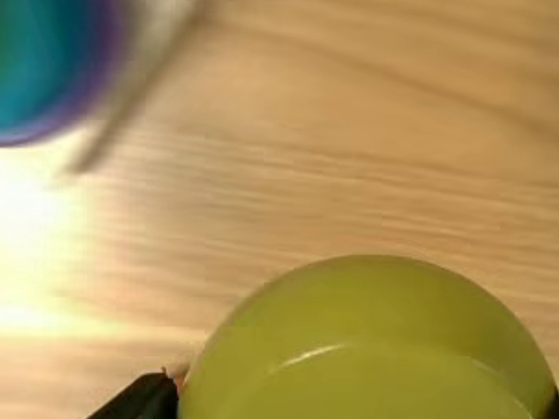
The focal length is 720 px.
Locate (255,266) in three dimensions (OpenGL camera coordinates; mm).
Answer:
(-8, -21, -272)

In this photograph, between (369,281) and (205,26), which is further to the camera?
(205,26)

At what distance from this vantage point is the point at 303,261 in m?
0.270

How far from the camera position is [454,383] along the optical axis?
0.081 metres

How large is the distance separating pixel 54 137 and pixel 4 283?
7.0cm

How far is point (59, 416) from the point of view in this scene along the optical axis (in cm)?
29.8

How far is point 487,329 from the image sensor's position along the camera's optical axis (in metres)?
0.085

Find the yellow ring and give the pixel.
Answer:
[369, 344]

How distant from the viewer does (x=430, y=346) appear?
0.080 meters

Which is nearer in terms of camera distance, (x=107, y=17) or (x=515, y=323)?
(x=515, y=323)

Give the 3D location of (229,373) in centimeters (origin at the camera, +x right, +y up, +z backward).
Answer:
(-0.5, -1.9, -8.5)

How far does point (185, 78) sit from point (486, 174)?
0.369 ft

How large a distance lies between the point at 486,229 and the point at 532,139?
0.038m

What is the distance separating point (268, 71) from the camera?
250 mm

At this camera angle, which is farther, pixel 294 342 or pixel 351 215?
pixel 351 215

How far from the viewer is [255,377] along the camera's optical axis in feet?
0.270

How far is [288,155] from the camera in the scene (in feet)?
0.847
